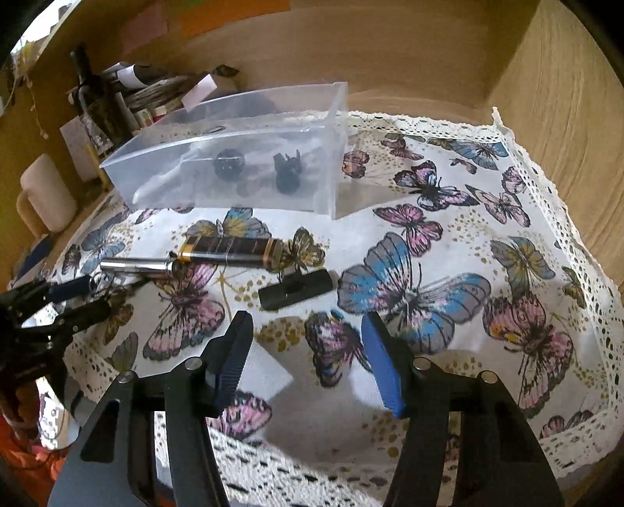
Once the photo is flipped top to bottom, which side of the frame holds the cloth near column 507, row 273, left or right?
right
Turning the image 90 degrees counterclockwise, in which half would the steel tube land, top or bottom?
bottom
